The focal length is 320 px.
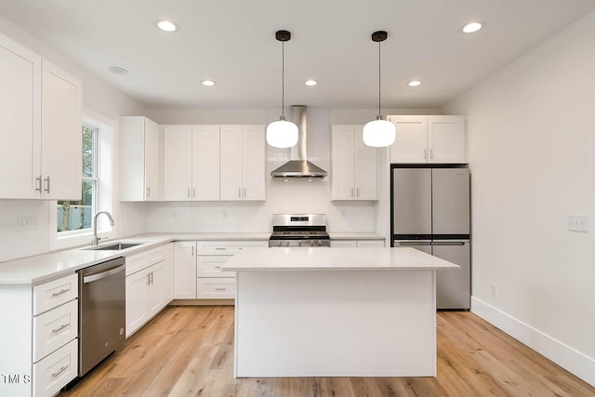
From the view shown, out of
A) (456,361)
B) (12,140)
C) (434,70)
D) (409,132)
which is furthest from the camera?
(409,132)

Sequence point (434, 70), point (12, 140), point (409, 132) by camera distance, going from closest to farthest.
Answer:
point (12, 140)
point (434, 70)
point (409, 132)

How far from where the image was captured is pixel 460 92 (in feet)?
12.7

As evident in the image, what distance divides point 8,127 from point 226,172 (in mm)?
2440

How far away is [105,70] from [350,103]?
286 centimetres

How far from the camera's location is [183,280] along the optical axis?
3912 millimetres

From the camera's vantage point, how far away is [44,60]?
221cm

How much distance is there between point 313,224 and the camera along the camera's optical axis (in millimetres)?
4477

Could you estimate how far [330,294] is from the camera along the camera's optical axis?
2.27m

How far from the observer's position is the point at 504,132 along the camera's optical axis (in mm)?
3131

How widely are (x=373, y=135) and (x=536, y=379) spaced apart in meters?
2.10

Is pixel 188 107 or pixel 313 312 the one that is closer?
pixel 313 312

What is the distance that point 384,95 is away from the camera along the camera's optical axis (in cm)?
394

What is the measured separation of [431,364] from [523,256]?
1427mm

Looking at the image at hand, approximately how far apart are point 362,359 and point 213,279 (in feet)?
7.35

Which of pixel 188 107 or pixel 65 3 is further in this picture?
pixel 188 107

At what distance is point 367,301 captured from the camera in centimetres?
227

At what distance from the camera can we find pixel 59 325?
1.99 metres

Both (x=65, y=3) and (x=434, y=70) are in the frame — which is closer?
(x=65, y=3)

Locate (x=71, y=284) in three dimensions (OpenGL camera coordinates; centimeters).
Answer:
(-150, -57, -210)

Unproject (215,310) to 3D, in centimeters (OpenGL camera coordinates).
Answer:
(-100, -136, -385)

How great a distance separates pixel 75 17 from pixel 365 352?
10.4ft

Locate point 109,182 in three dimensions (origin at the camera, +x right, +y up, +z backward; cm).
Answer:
(-217, 18, -364)
